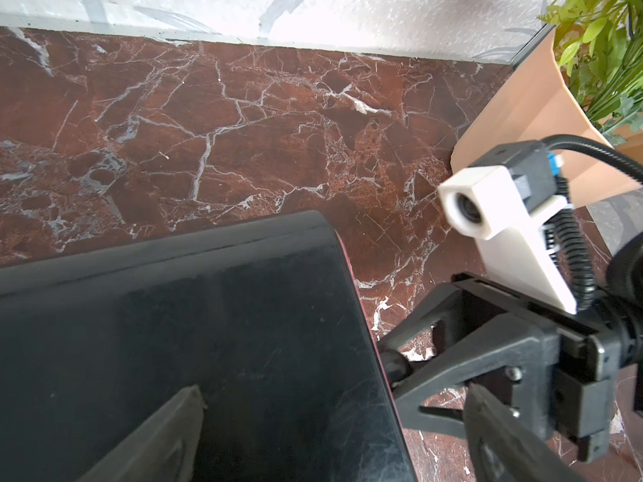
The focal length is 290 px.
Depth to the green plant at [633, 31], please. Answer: roughly 10.8 inches
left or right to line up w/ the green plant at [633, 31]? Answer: right
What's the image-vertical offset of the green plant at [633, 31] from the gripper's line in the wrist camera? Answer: 5.1 inches up
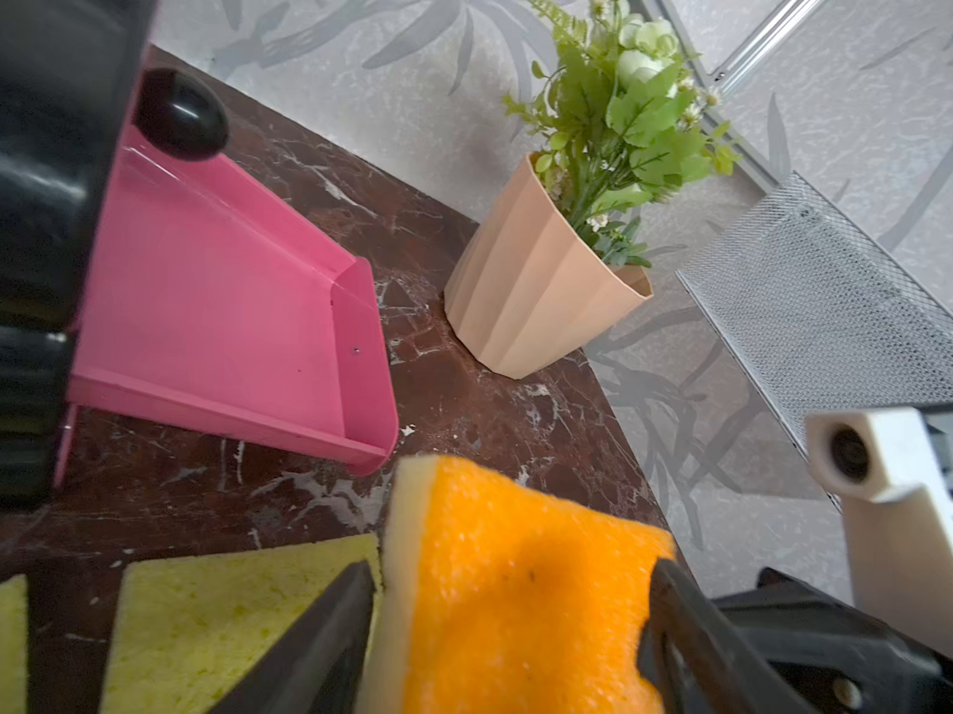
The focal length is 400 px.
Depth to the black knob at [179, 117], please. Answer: roughly 5.9 inches
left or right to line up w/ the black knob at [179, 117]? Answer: left
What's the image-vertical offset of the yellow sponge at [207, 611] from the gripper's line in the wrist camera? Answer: 3.8 inches down
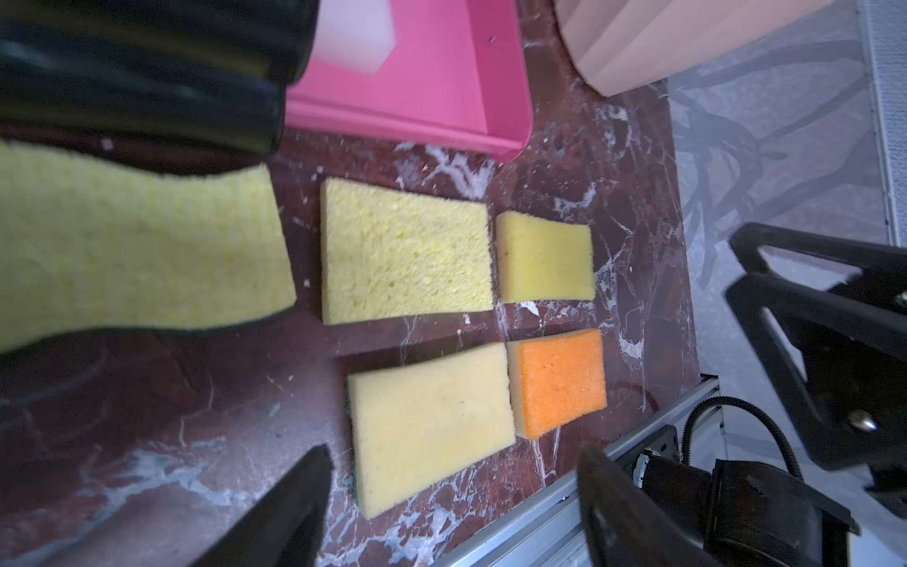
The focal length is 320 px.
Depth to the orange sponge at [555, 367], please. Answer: roughly 10.8 inches
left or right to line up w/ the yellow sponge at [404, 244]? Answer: left
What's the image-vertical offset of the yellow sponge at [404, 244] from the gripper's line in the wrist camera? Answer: 0.6 inches up
